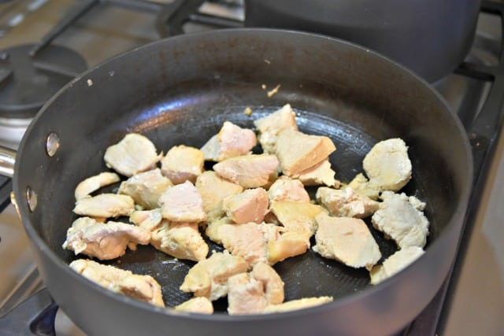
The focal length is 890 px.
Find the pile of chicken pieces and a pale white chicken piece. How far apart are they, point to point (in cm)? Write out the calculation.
Pile of chicken pieces: at (242, 214), depth ≈ 54.9 cm
Pale white chicken piece: at (120, 281), depth ≈ 51.0 cm
Gap across the image ≈ 7.9 cm
Depth gap = 54.9 − 51.0 = 3.9 cm
Total distance = √(gap across the image² + depth gap²) = √(7.9² + 3.9²) = 8.8 cm
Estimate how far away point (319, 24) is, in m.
0.626
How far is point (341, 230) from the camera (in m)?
0.540
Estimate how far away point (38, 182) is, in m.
0.561
